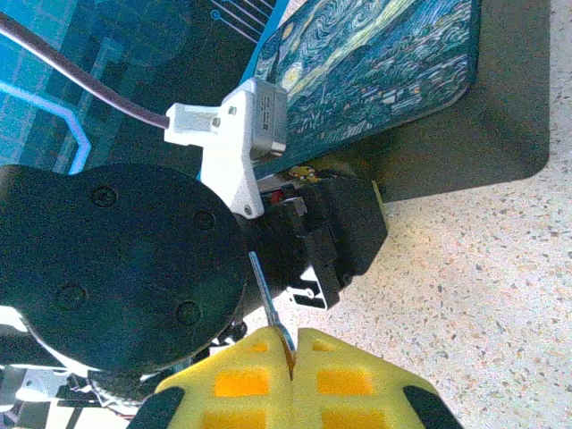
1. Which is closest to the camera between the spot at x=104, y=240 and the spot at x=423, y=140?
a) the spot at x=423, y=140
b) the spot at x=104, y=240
b
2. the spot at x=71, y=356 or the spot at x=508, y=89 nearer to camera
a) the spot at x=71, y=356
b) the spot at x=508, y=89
a
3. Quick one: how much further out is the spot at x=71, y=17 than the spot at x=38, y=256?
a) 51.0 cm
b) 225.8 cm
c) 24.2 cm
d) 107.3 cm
a
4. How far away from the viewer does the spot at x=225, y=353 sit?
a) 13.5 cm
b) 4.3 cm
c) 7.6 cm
c
